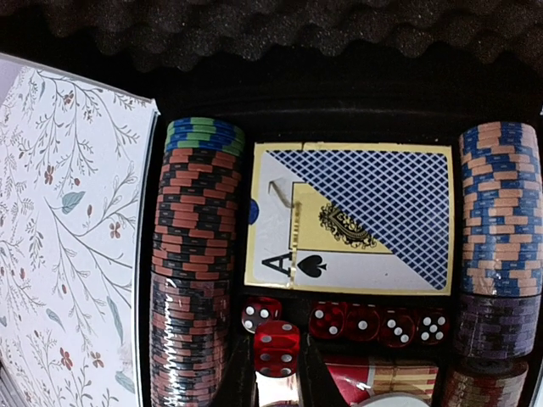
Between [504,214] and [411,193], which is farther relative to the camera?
[411,193]

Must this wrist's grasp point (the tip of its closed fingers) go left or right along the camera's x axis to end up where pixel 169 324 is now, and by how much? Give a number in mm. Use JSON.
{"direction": "left", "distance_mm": 45}

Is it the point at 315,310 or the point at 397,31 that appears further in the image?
the point at 315,310

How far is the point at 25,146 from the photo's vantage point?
229mm

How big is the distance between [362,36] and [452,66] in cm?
4.1

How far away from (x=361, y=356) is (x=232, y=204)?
89 mm

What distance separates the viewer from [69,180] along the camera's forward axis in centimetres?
19.8

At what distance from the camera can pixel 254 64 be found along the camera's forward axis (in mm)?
117

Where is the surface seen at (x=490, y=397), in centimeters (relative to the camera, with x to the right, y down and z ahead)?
(8.6, 7.7, 7.3)

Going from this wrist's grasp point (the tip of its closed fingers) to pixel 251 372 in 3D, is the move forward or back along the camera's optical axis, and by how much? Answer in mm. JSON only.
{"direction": "back", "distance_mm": 24}

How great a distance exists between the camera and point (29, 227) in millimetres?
208

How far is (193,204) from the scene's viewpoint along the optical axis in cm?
11.6

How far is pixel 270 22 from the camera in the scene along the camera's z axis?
91 millimetres

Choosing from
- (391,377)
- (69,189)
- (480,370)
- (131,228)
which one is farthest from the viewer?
(69,189)

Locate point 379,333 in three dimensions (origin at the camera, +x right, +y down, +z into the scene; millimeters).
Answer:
(46, 57, 110)

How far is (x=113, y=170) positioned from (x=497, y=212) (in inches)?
8.83

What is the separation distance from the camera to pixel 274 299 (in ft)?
0.41

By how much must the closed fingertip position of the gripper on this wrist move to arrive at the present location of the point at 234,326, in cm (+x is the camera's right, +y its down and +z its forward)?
(-1.9, 0.6, 3.2)

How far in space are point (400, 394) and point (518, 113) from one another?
131mm

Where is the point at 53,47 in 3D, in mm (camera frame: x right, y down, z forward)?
(-77, -55, 71)

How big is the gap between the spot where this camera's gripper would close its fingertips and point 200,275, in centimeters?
4.3

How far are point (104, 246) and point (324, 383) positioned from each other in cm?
17.5

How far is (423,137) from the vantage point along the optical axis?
0.11 meters

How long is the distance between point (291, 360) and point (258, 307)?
0.161 feet

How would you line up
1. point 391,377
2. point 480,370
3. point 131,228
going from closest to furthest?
point 480,370
point 391,377
point 131,228

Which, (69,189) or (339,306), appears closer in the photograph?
(339,306)

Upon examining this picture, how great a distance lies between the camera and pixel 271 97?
0.12 m
